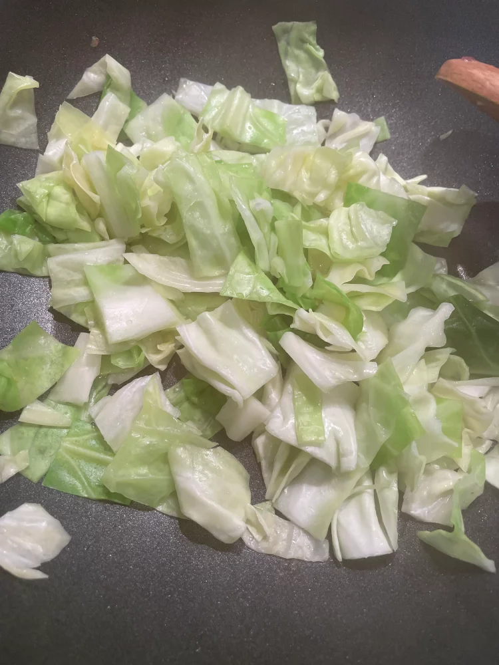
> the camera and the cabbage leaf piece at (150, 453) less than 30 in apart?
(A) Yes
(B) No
(A)
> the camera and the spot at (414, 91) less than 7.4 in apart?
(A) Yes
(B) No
(B)
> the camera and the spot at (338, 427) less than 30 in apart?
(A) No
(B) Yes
(B)
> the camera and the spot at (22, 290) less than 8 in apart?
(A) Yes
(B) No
(B)
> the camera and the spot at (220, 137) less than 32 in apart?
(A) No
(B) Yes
(B)
